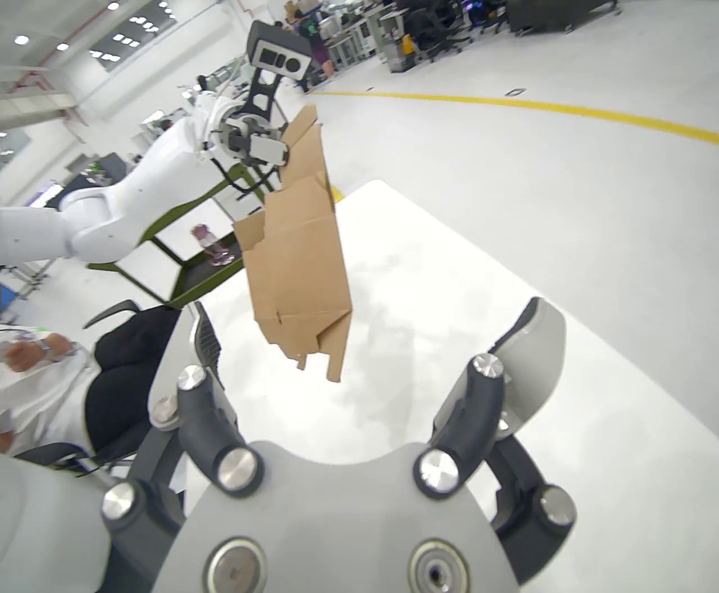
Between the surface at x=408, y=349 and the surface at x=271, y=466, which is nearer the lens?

the surface at x=271, y=466

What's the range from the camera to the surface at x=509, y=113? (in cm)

around 178.9 centimeters

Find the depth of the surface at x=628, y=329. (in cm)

around 76.8 centimeters

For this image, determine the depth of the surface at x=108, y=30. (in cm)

around 377.7 centimeters

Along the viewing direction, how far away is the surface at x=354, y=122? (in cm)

around 263.3 centimeters

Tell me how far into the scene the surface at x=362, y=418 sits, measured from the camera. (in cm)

around 35.2 centimeters

